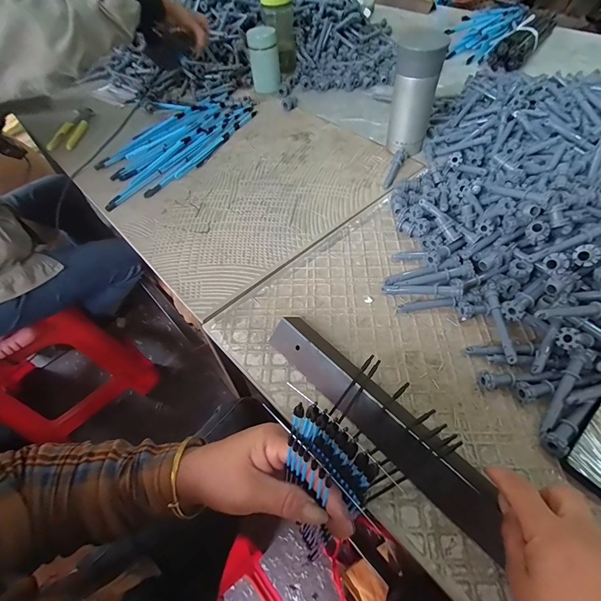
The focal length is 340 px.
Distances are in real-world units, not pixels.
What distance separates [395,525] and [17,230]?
91.6 cm

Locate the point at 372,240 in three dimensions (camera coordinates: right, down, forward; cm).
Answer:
(10.6, -8.9, 50.0)

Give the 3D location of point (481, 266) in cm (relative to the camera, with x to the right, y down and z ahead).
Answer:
(22.1, -4.1, 41.5)

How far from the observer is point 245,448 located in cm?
25.7

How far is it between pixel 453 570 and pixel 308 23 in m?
1.078

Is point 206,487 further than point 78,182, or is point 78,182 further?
point 78,182

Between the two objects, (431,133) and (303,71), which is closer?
(431,133)

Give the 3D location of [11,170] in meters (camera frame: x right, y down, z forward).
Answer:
(-0.736, -0.331, 0.864)

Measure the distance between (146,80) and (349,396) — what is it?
85.8 cm

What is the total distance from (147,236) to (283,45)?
0.613 meters

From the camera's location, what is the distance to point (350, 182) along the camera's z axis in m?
0.582

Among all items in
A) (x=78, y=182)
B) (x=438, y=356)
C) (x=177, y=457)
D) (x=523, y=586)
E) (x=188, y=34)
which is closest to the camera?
(x=523, y=586)

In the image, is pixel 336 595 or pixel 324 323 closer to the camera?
pixel 324 323

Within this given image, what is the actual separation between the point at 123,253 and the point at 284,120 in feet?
1.621

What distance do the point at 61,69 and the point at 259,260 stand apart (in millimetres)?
392

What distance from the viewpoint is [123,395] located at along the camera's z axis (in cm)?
114.5

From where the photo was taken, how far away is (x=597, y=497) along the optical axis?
0.294 metres

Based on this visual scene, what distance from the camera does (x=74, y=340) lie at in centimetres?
86.5

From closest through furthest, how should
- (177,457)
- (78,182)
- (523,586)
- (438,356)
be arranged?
(523,586), (177,457), (438,356), (78,182)

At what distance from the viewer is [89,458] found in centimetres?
30.0

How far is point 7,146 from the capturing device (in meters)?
0.782

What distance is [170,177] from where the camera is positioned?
610mm

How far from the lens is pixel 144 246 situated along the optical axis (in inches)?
20.07
